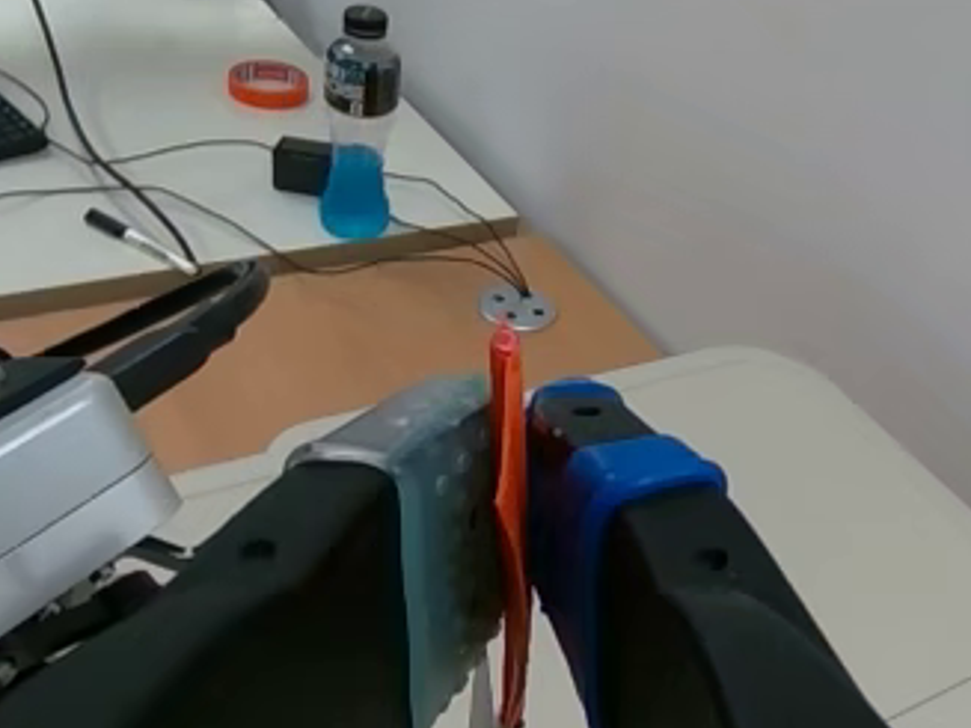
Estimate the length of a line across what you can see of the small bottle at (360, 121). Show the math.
Real size ≈ 22.4 cm
Edge pixels: (358, 239), (363, 7)
Apparent size = √((363 − 358)² + (239 − 7)²) = 232 px
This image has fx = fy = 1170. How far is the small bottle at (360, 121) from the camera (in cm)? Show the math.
Distance from the camera = focal length × real size / apparent size = 1170 × 22.4 / 232 = 113.0 cm
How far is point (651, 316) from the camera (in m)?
1.107
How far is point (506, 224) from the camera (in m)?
1.224
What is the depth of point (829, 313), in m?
0.909
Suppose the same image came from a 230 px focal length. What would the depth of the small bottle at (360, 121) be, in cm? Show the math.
Distance from the camera = focal length × real size / apparent size = 230 × 22.4 / 232 = 22.2 cm
